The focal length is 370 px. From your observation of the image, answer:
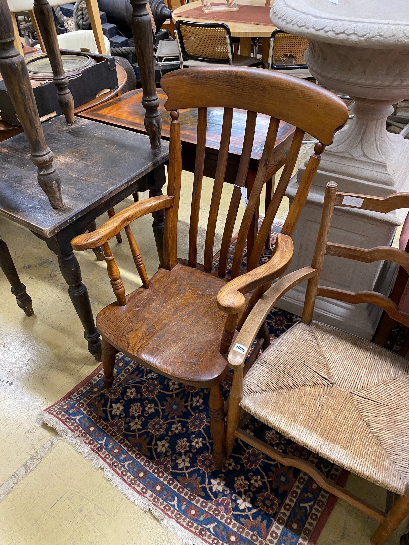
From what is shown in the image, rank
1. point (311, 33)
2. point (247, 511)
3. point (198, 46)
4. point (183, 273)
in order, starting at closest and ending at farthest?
point (311, 33)
point (247, 511)
point (183, 273)
point (198, 46)

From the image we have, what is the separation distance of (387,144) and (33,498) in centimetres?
174

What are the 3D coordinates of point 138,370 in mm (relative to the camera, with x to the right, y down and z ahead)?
(-286, 423, 1614)

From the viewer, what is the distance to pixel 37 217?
1168 millimetres

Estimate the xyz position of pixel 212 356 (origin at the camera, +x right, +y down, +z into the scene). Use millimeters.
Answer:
(23, 247, 1102)

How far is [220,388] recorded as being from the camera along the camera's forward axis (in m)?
1.13

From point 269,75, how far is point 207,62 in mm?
2817

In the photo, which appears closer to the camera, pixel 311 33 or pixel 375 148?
pixel 311 33

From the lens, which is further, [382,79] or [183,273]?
[183,273]

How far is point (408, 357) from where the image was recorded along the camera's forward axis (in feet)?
5.31

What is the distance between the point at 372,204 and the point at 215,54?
290cm

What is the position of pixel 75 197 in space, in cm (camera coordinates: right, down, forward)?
(-43, -25, 125)

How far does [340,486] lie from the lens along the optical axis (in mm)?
1221

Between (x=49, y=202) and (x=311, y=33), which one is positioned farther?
(x=49, y=202)

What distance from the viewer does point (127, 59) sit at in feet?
13.6

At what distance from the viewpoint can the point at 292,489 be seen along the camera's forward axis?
4.09ft

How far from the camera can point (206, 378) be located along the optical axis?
104 centimetres

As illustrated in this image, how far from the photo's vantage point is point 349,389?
1.05m

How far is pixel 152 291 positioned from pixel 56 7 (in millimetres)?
4757

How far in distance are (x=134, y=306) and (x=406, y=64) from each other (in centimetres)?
109

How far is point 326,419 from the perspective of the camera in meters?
0.98

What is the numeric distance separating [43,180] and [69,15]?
15.5 ft

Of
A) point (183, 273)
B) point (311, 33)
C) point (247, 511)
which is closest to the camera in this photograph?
point (311, 33)
